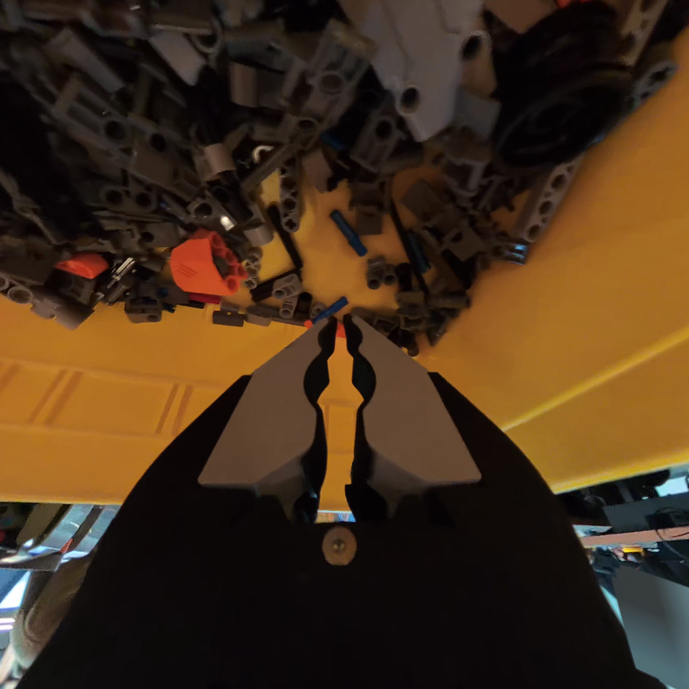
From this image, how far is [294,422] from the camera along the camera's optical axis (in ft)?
0.26

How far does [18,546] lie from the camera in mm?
162

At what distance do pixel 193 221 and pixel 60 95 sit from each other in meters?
0.05

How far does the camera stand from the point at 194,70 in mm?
76

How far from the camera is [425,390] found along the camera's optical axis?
0.09 m

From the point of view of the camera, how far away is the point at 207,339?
0.16m

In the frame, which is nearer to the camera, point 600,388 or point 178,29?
point 178,29

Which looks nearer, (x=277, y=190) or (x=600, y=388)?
(x=600, y=388)

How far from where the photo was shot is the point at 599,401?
9.0cm

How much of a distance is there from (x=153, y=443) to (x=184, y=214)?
0.319ft

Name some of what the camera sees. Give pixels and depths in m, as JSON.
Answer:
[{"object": "orange block", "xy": [201, 266], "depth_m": 0.118}, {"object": "blue pin", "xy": [332, 308], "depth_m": 0.162}, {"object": "tray floor", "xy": [149, 372], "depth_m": 0.141}]

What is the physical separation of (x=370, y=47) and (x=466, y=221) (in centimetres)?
6.6

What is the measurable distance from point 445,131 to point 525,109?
0.02 metres

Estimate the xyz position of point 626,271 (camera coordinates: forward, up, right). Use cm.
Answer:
(8.6, 2.2, 8.3)

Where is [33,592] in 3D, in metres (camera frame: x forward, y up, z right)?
(0.847, -0.727, -0.911)

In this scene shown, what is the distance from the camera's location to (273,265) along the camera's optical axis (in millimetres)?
145

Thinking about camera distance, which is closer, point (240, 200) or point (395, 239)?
point (240, 200)

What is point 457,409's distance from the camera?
0.08 metres
